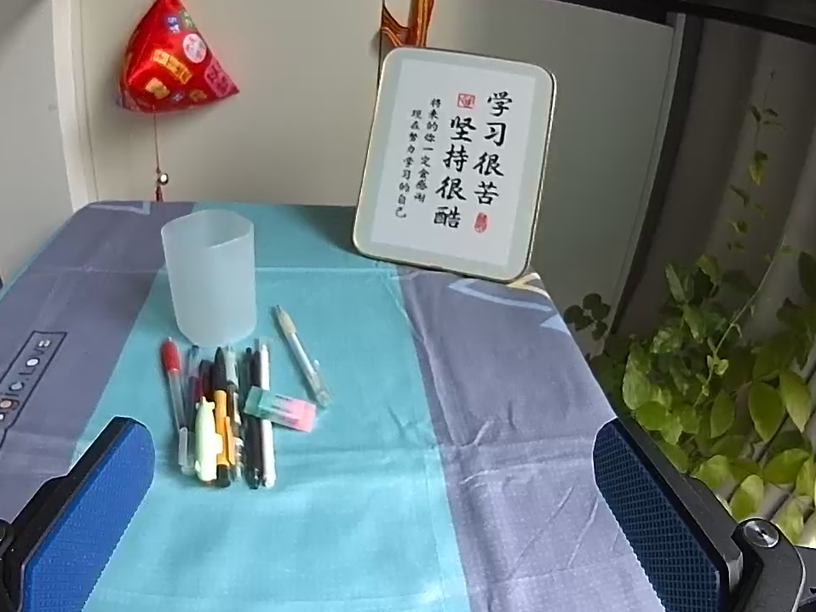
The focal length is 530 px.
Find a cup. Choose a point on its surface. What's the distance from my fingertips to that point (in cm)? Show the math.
Where the fingertips would meet: at (380, 412), depth ≈ 12.9 cm
Cup: at (209, 273), depth ≈ 39.2 cm
Ahead = object depth − fingertip depth = 39.2 − 12.9 = 26.3 cm
Right of the fingertips ≈ -13.0 cm
Down from the fingertips ≈ -3.2 cm
Total distance = √(ahead² + right² + down²) = √(26.3² + (-13.0)² + (-3.2)²) = 29.5 cm
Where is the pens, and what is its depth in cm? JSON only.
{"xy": [222, 413], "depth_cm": 34.1}
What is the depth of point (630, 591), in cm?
24.2
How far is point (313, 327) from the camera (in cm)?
46.3
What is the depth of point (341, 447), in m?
0.34
